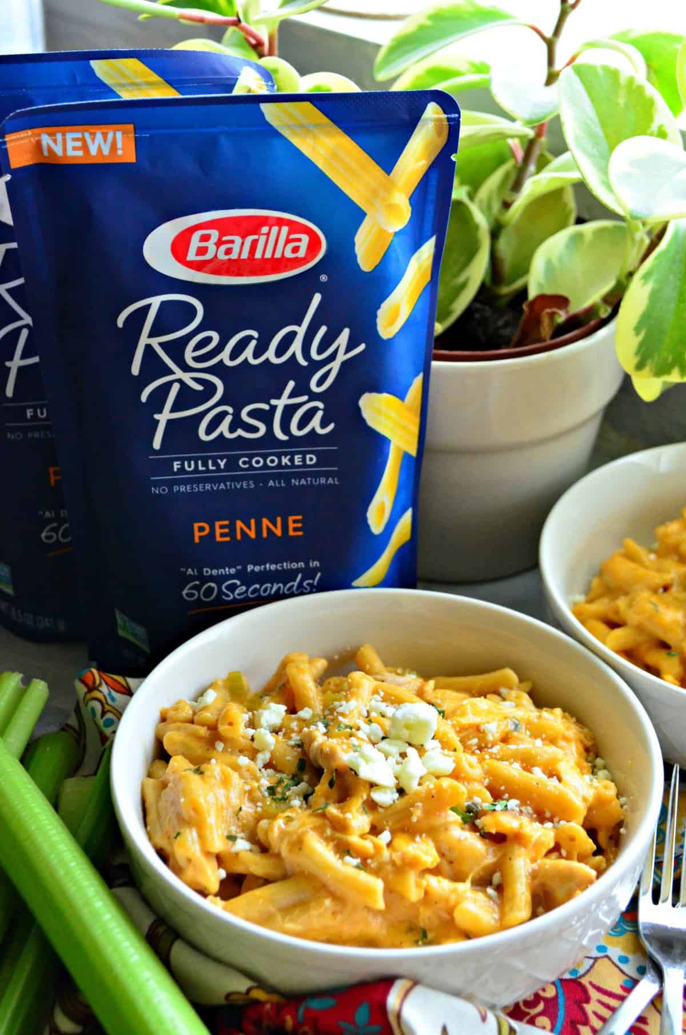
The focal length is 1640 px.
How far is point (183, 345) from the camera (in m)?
0.504
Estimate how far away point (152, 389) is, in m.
0.509
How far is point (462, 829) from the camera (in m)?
0.472
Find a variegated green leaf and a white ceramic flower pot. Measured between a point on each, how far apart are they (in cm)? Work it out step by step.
Variegated green leaf: pixel (461, 261), depth ≈ 60.2 cm
White ceramic flower pot: pixel (506, 453), depth ≈ 59.3 cm
Gap across the image ≈ 7.3 cm
Depth gap = 60.2 − 59.3 = 0.9 cm
Distance = √(gap across the image² + depth gap²) = √(7.3² + 0.9²) = 7.4 cm
